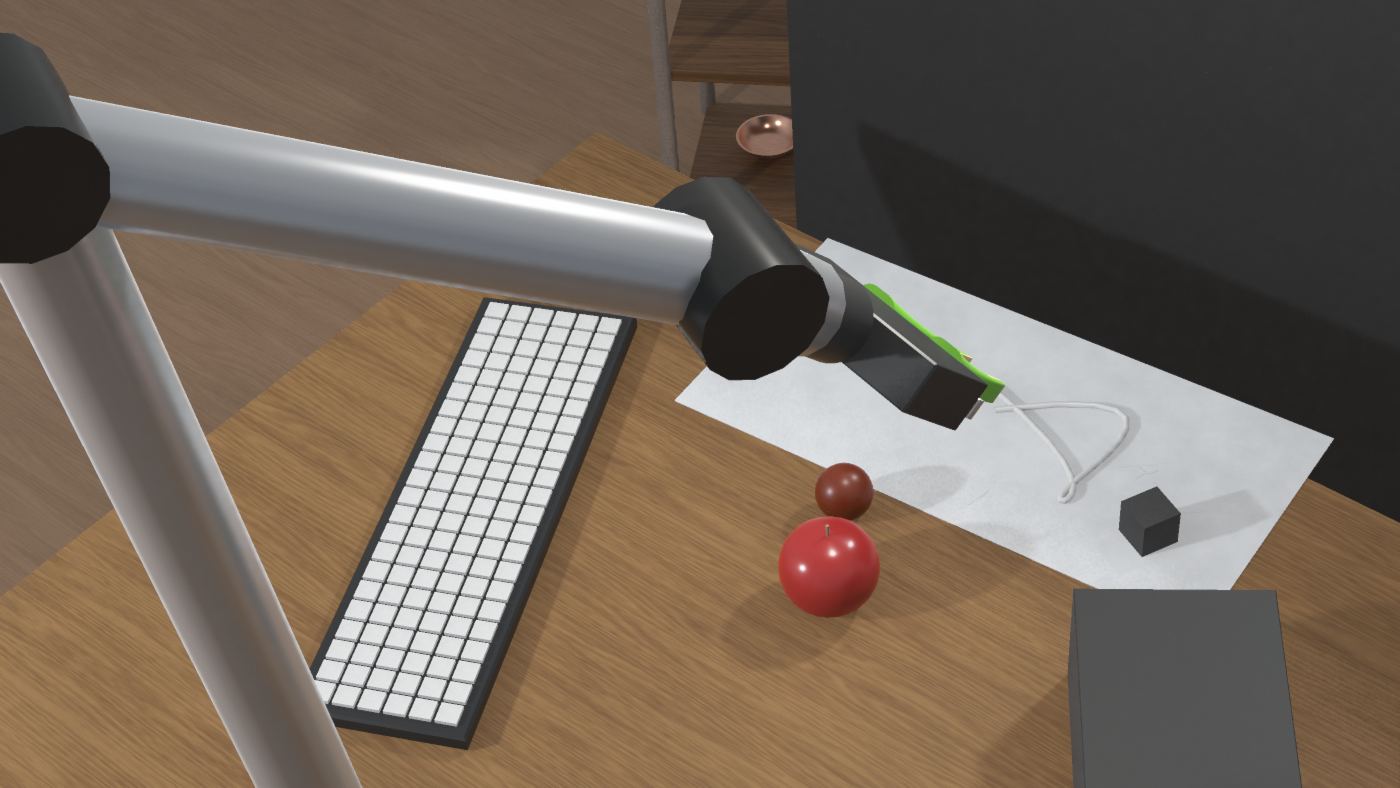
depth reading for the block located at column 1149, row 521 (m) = 1.8
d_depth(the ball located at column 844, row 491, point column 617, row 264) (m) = 0.7
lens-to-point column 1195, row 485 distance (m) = 1.8
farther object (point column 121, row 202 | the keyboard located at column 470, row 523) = keyboard located at column 470, row 523
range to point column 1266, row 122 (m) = 2.1
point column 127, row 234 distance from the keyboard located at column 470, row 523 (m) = 1.4
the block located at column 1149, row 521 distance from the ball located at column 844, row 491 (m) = 0.2
